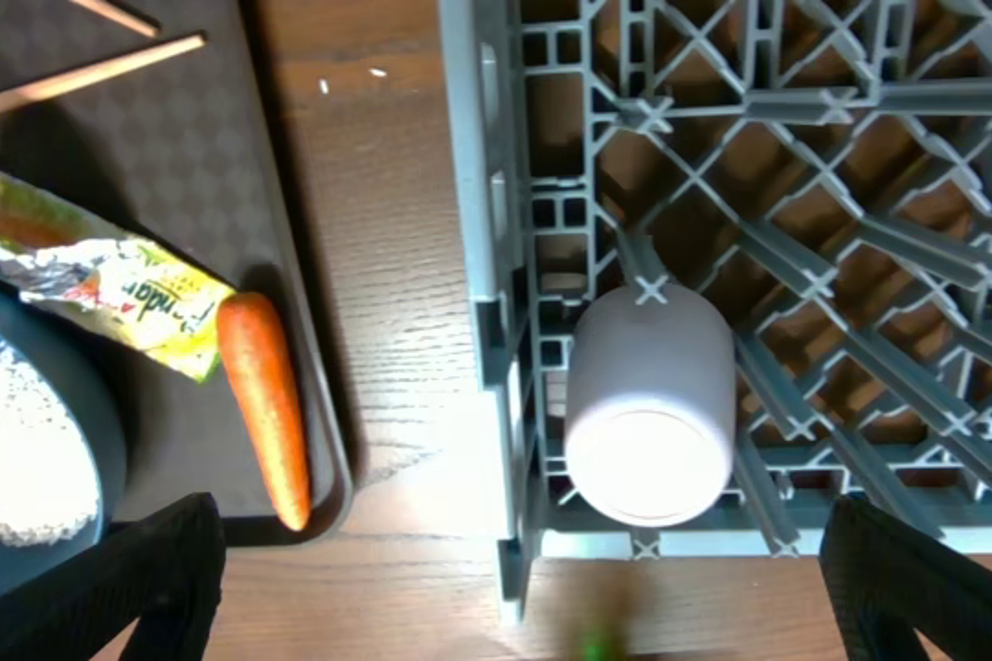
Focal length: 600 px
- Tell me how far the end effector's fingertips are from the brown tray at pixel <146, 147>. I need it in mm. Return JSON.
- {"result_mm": 283}
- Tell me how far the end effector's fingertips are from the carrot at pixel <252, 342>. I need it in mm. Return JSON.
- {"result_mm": 231}
